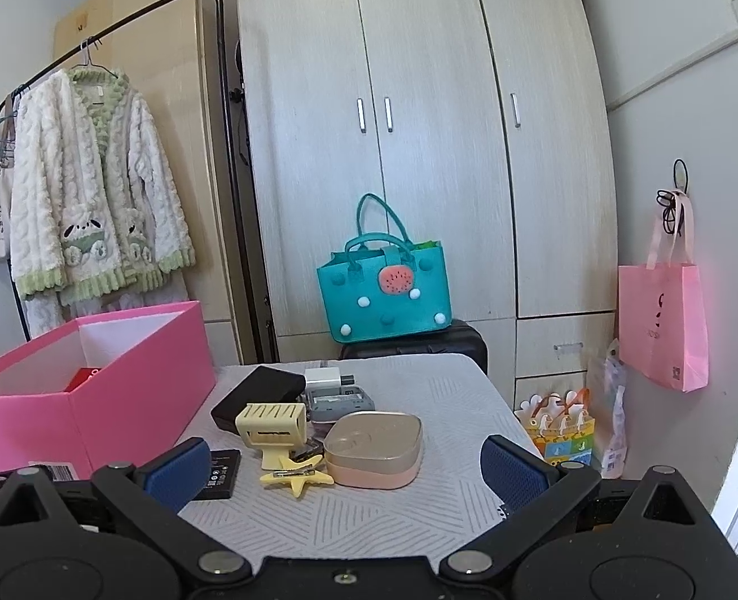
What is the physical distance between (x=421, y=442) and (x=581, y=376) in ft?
3.75

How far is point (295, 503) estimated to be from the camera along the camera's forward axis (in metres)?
0.27

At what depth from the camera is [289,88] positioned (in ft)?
3.51

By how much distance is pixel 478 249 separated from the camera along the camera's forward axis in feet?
3.78

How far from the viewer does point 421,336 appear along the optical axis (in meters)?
1.03

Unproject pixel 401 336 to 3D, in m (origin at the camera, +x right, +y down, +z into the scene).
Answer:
(0.080, 0.090, 1.037)

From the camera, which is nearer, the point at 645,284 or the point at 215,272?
the point at 645,284

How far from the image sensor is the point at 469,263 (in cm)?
116.0

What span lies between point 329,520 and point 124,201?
3.551ft

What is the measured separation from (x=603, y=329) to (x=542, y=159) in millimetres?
559

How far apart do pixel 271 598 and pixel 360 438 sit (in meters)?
0.27

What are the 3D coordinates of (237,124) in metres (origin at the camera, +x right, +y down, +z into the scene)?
(-0.455, -0.637, 1.362)

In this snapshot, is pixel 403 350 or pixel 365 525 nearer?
pixel 365 525

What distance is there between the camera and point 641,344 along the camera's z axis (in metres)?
0.88

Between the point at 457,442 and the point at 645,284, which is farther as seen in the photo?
the point at 645,284

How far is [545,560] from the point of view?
51mm

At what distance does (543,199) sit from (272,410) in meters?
1.05

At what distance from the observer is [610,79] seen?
3.397ft

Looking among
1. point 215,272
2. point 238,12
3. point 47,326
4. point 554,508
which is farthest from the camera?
point 215,272

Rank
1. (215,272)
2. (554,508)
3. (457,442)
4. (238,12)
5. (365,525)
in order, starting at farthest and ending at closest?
(215,272) → (238,12) → (457,442) → (365,525) → (554,508)

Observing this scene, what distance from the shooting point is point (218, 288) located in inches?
51.58

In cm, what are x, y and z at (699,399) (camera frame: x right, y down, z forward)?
(76.5, 20.0, 72.4)

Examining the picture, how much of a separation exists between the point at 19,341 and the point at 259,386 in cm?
139.7
